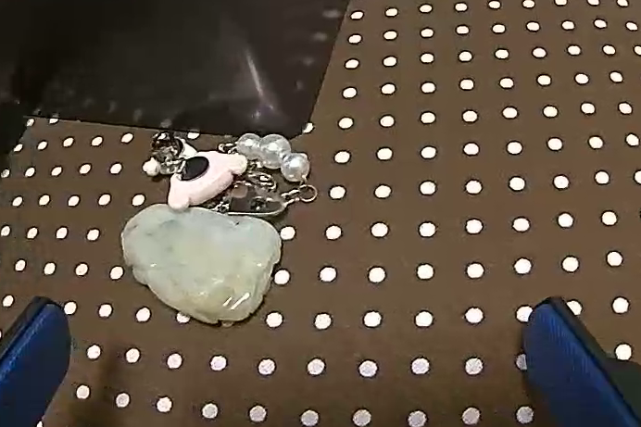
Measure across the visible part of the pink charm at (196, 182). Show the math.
Physical span ≈ 2.1 cm
Endpoints: (172, 207), (226, 154)
Span in the image = sqrt((226 - 172)^2 + (207 - 154)^2) = 76 px
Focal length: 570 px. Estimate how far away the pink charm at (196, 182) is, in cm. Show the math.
Distance = focal length * physical span / span in the image = 570 * 2.1 / 76 = 15.8 cm
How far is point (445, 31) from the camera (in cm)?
18.1
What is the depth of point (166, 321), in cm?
13.9
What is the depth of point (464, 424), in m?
0.11
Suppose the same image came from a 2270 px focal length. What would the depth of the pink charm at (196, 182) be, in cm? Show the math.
Distance = focal length * physical span / span in the image = 2270 * 2.1 / 76 = 62.7 cm
